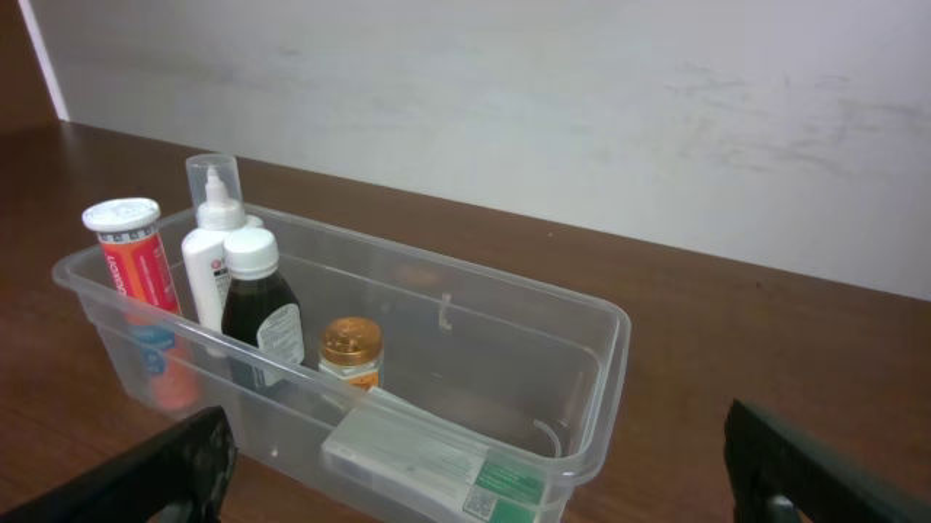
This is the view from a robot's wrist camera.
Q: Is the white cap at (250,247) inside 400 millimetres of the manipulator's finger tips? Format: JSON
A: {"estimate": true}
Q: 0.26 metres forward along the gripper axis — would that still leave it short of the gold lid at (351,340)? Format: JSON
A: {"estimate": false}
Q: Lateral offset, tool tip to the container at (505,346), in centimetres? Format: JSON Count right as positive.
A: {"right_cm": 2.7}
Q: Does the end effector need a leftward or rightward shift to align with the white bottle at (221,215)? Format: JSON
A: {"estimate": "left"}
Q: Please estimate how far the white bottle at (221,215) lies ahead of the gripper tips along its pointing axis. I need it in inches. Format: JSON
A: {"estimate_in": 8.8}
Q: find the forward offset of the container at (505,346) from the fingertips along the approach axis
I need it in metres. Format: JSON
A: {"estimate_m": 0.183}
